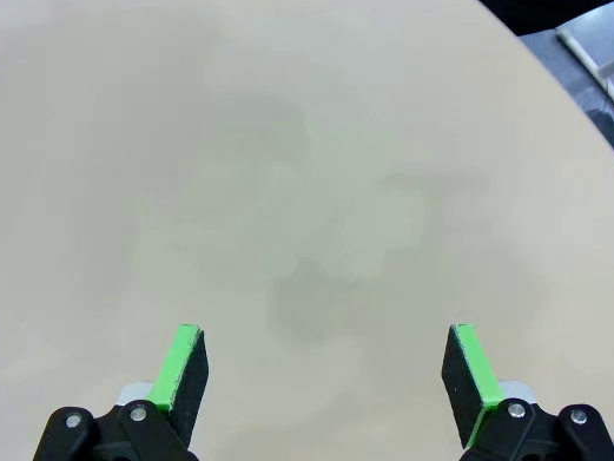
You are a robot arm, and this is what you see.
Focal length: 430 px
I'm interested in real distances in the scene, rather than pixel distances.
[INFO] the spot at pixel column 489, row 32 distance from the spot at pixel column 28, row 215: 40 cm
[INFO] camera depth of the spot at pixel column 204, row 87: 28 cm
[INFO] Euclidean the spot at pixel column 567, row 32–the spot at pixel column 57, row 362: 193 cm
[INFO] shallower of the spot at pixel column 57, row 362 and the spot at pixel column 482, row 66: the spot at pixel column 57, row 362
